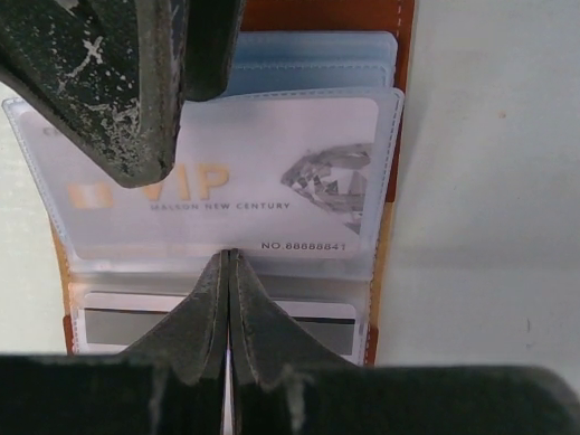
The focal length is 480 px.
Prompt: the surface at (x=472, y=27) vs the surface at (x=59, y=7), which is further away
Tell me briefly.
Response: The surface at (x=472, y=27), by depth.

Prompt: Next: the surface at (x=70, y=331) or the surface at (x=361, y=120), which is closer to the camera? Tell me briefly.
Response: The surface at (x=361, y=120), by the look of it.

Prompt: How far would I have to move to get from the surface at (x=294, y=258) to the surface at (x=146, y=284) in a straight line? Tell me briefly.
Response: 1.9 inches

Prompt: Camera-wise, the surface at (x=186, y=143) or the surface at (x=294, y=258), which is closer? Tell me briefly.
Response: The surface at (x=186, y=143) is nearer.

